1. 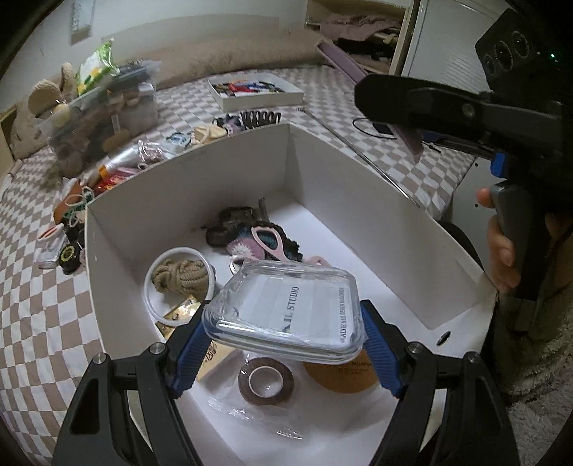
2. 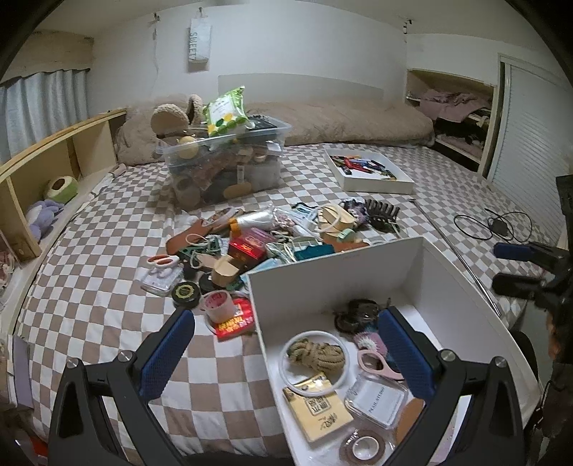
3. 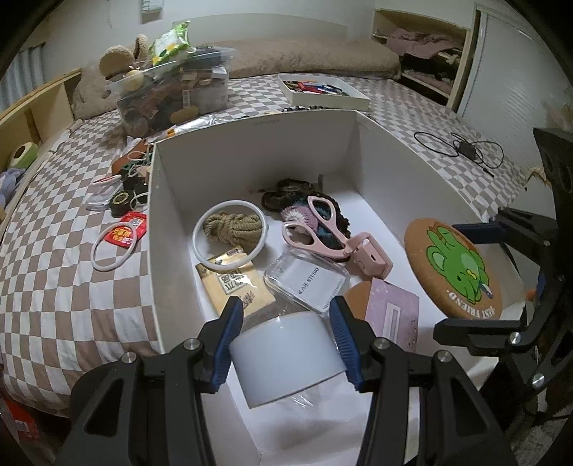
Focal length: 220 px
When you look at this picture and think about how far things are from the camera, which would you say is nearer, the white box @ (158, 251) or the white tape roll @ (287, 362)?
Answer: The white tape roll.
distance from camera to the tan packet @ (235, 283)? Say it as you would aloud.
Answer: Eight inches.
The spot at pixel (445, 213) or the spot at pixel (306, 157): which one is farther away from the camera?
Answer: The spot at pixel (306, 157).
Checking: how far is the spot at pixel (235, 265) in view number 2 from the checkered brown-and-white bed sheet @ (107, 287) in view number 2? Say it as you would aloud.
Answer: Eleven inches.
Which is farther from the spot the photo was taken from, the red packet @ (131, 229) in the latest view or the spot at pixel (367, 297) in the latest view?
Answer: The red packet @ (131, 229) in the latest view.
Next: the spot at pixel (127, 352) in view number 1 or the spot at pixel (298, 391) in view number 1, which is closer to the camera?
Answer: The spot at pixel (127, 352) in view number 1.
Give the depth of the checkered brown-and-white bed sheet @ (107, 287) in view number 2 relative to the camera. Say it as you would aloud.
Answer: Thirteen inches.
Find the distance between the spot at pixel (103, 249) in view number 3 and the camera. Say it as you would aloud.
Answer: Nine inches.
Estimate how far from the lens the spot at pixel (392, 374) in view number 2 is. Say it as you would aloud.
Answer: Eight inches.
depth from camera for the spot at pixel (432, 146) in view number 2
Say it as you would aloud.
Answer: Forty-seven inches.
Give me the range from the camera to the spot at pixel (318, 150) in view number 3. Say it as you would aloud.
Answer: Eleven inches.
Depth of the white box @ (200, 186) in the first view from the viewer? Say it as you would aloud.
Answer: Ten inches.
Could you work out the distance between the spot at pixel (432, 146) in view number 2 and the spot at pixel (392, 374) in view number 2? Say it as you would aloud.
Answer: Sixty-three inches.
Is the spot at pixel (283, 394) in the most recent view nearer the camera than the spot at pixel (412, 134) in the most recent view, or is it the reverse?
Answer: The spot at pixel (283, 394) in the most recent view.
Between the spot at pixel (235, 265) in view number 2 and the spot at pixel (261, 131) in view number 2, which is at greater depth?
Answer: The spot at pixel (261, 131) in view number 2.
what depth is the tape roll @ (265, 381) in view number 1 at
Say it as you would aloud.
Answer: Six inches.
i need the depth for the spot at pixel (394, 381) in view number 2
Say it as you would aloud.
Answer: Nine inches.
